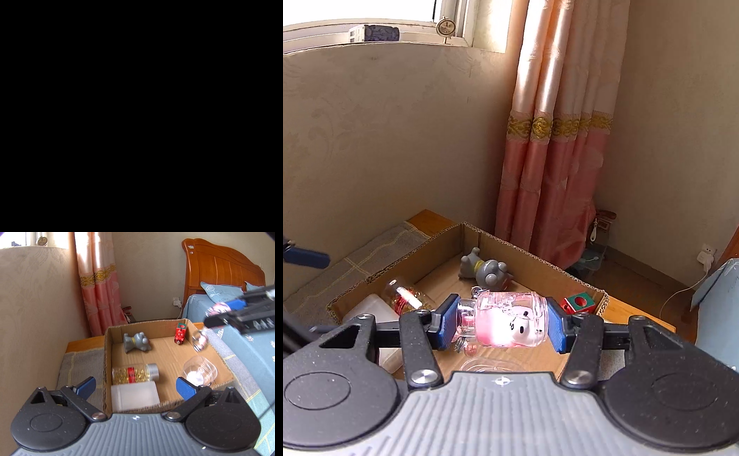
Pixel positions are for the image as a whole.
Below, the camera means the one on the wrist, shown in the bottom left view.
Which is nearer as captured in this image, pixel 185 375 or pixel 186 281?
pixel 185 375

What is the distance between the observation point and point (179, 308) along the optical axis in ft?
4.732

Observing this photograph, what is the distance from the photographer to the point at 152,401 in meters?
0.205

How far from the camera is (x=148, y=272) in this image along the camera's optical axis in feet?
3.709

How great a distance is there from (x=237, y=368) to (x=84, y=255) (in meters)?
0.721

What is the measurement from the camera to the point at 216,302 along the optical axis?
951 mm

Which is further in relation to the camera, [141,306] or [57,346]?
[141,306]

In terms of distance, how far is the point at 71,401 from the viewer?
7.1 cm

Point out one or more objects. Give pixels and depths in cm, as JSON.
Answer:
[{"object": "red toy train", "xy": [180, 334], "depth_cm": 35.6}, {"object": "pink curtain", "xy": [101, 288], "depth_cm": 54.9}, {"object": "grey cloth", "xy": [81, 368], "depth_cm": 33.1}, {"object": "open cardboard box", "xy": [107, 352], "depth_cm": 29.6}, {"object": "white plastic container", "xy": [135, 395], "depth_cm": 21.6}, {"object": "wooden table", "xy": [84, 343], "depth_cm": 42.2}]

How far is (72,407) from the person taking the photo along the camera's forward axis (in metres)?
0.071

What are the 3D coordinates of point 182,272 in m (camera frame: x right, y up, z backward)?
(0.507, 0.811, -1.157)

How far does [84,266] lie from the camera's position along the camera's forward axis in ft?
1.484

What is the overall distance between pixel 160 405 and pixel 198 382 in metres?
0.140

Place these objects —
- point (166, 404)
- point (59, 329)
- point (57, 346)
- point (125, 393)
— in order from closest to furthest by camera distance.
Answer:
point (166, 404)
point (125, 393)
point (57, 346)
point (59, 329)

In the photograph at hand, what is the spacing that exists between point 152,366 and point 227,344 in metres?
0.765

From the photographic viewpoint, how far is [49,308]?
0.297 m

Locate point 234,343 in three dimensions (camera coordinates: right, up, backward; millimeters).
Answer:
(644, 29, -659)

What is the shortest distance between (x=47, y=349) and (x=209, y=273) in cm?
146.9
